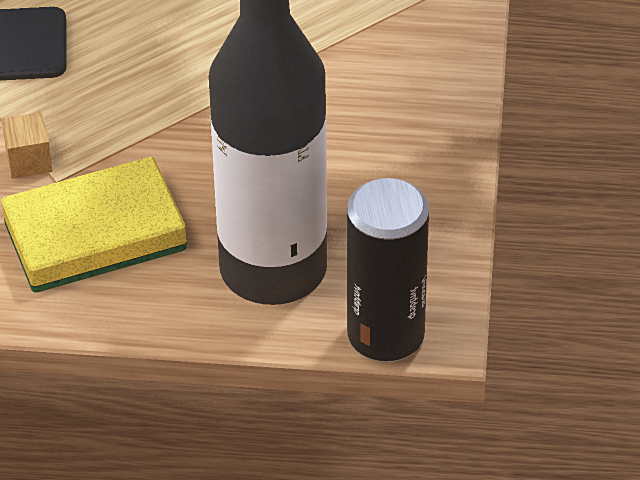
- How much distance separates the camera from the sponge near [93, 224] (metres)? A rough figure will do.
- around 1.8 m
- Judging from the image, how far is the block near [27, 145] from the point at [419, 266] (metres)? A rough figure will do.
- around 0.3 m
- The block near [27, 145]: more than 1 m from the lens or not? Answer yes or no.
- yes
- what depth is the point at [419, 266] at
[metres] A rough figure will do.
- around 1.7 m
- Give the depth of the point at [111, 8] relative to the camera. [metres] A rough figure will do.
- around 2.0 m
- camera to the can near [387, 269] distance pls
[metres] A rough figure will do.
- around 1.7 m
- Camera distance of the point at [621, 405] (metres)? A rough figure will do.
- around 2.9 m
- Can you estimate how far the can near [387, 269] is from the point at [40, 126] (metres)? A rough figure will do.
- around 0.3 m
